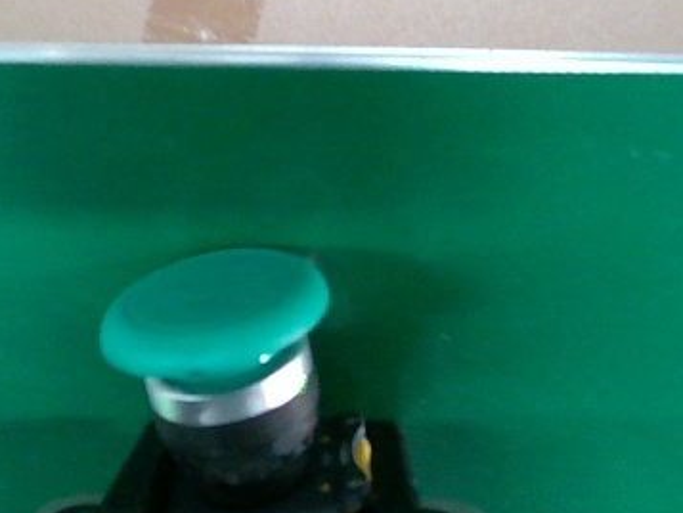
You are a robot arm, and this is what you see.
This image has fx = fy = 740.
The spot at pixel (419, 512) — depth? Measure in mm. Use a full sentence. The spot at pixel (419, 512) is at a depth of 124 mm.
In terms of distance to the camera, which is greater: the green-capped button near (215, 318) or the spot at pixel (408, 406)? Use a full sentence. Comparing the green-capped button near (215, 318) with the spot at pixel (408, 406), the object at greater depth is the spot at pixel (408, 406).
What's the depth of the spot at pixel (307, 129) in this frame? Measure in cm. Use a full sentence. The spot at pixel (307, 129) is at a depth of 13.2 cm.
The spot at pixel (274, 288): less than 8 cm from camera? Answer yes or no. no
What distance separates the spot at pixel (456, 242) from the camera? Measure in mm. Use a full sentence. The range from the camera to the spot at pixel (456, 242) is 140 mm.
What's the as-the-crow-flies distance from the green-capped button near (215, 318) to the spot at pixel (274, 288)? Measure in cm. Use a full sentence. From the green-capped button near (215, 318) to the spot at pixel (274, 288) it is 1.2 cm.
